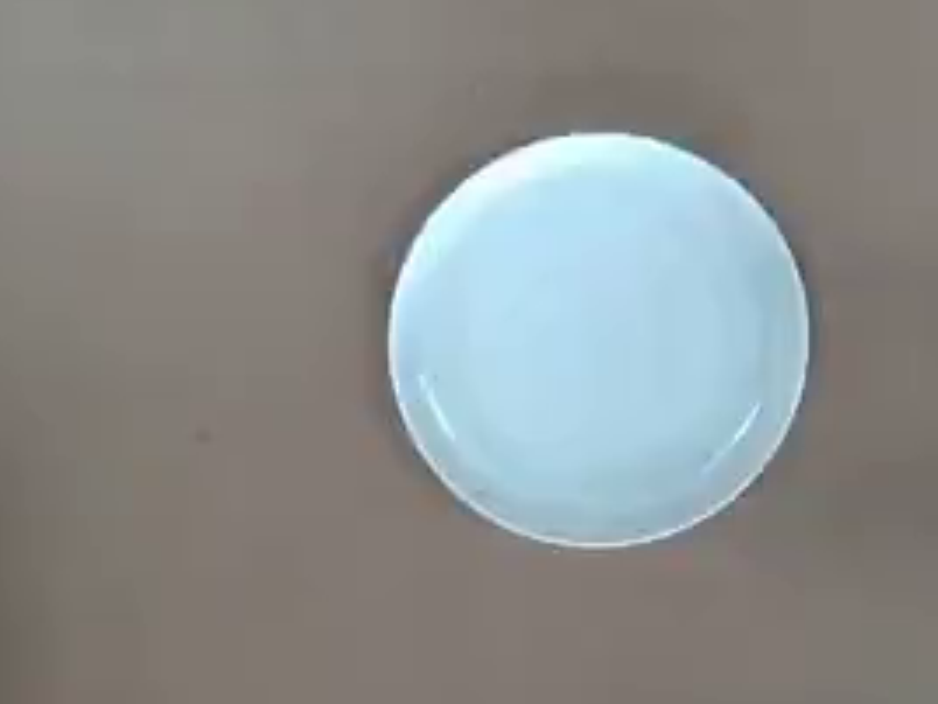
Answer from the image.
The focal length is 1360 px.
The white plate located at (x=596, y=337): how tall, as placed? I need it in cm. 1.6 centimeters
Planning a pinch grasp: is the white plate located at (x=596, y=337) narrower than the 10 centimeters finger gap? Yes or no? no
